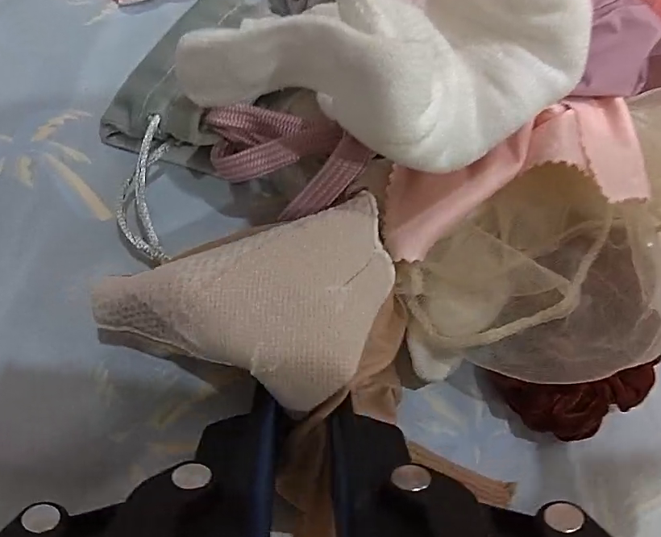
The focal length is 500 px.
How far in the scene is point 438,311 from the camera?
14.1 centimetres

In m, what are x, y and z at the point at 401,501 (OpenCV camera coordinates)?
(0.012, 0.038, 0.074)

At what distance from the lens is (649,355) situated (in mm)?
134

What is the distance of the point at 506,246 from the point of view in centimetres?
14.1

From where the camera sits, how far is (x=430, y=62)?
0.093 meters

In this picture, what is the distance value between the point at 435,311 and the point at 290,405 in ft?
0.185

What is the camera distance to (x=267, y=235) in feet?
0.360

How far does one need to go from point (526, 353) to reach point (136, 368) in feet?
0.361

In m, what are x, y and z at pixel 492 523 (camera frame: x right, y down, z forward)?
(0.028, 0.044, 0.074)

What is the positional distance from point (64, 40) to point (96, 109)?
0.135 feet

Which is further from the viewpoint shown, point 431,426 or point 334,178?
point 431,426

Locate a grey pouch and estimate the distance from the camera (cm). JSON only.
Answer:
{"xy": [168, 108], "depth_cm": 14.0}

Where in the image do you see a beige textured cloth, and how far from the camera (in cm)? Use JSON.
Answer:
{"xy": [264, 301], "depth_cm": 10.3}

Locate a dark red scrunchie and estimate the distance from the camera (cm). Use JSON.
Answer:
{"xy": [579, 402], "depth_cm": 14.5}

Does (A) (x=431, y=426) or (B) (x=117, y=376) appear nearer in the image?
(B) (x=117, y=376)

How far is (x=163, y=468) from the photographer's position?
0.381 ft

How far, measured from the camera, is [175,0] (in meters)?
0.182

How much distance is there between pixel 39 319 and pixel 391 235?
0.325ft

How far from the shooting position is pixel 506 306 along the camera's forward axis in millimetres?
141

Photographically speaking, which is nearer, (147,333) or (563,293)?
(147,333)

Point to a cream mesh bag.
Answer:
(563, 277)
